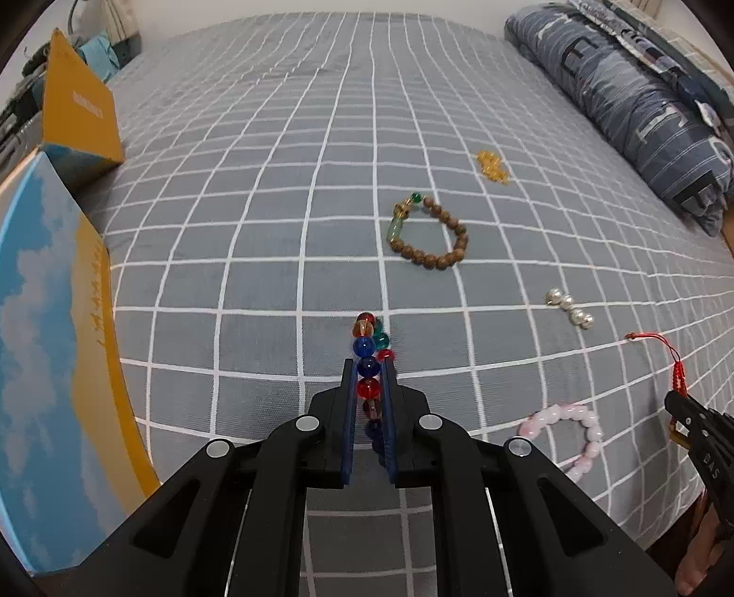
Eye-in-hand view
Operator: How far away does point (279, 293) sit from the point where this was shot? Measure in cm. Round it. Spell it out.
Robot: seventeen centimetres
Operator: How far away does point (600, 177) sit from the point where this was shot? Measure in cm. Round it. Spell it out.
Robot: thirty centimetres
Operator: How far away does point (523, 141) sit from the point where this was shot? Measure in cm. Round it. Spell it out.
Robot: thirty-two centimetres
